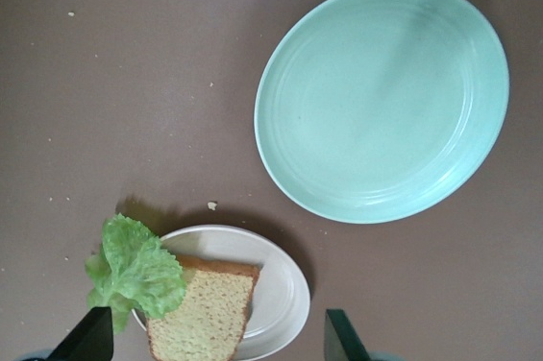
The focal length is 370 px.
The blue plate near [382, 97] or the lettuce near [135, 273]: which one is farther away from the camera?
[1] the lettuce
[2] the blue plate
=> [1] the lettuce
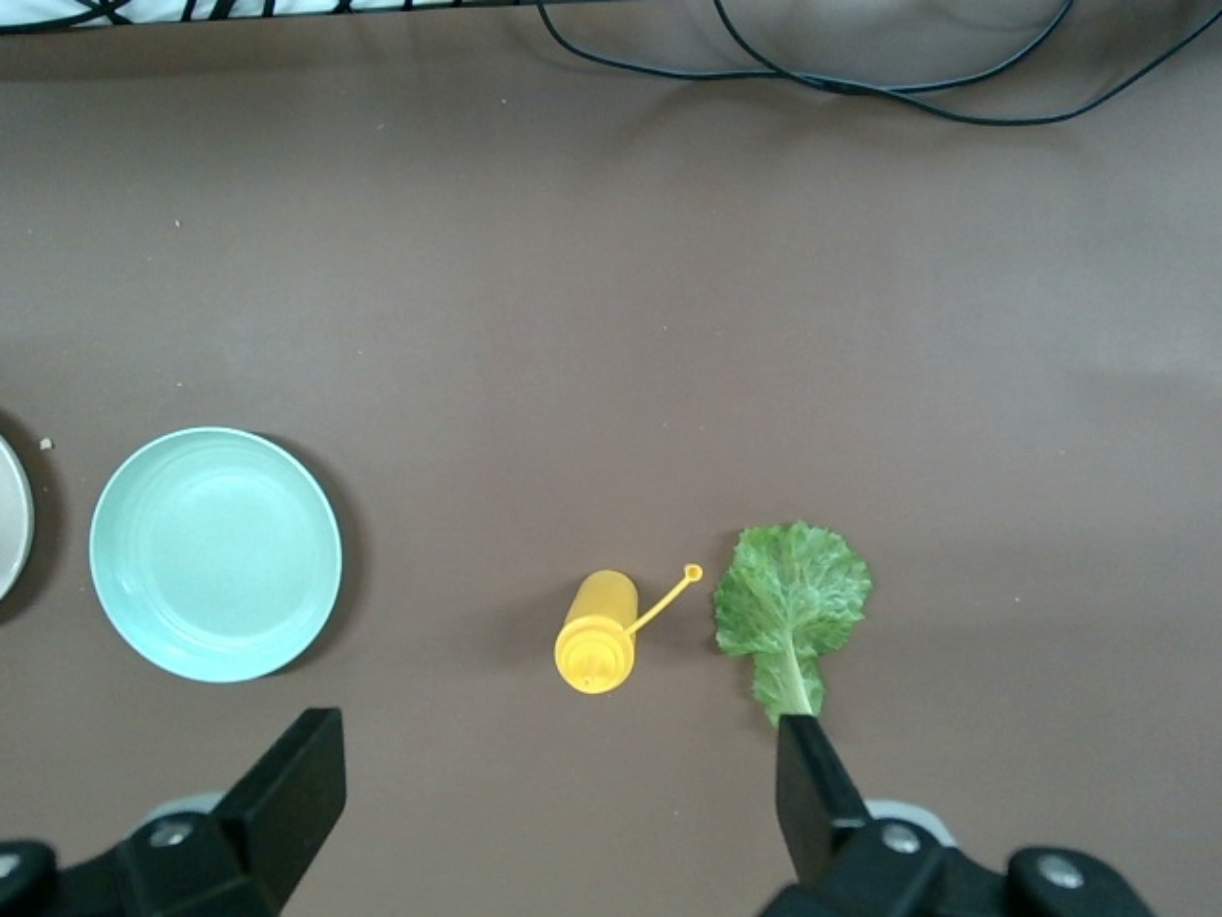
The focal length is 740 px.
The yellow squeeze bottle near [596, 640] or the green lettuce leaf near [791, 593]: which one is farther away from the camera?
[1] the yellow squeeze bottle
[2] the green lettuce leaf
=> [2] the green lettuce leaf
